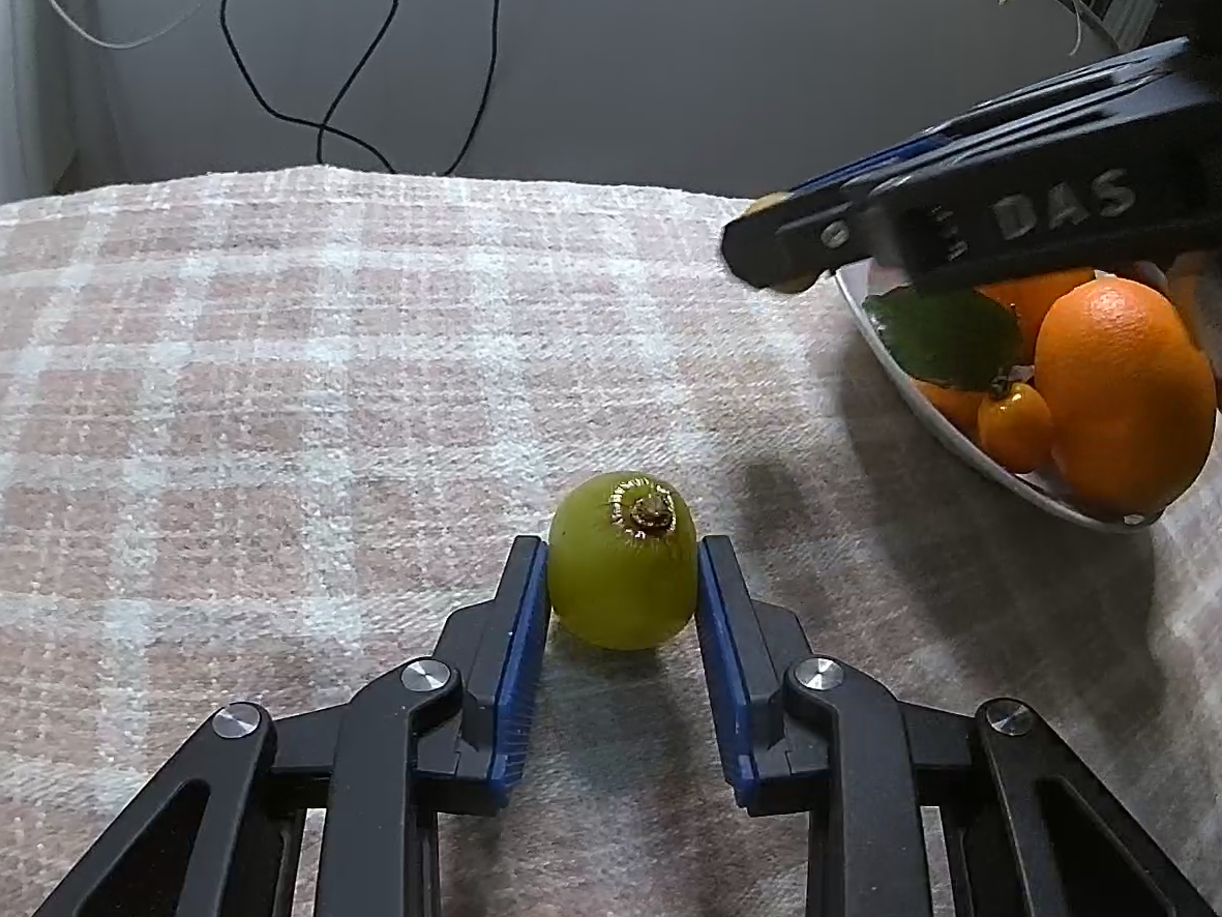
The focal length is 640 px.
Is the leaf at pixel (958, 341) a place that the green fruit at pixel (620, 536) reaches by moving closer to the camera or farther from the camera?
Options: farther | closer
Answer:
farther
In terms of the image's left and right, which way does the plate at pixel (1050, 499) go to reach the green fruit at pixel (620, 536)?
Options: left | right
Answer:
left
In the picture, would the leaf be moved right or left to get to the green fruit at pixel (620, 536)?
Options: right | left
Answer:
left
